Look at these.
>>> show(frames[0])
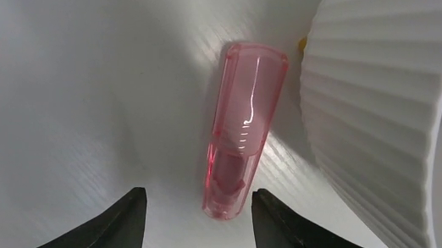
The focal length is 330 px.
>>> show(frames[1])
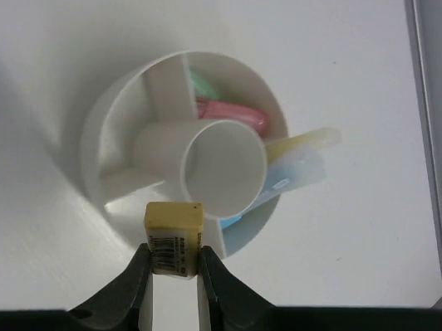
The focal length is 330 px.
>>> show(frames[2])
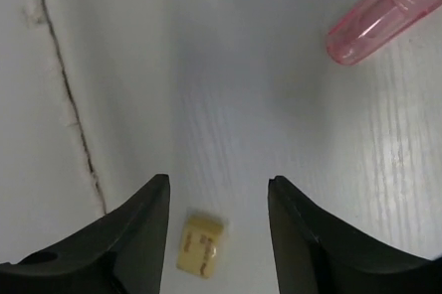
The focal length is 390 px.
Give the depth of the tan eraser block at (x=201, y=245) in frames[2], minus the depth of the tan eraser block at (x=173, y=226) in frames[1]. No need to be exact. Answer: 12 centimeters
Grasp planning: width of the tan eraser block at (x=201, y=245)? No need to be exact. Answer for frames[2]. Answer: 2 centimeters
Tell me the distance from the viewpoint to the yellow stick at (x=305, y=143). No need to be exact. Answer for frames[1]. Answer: 22 centimeters
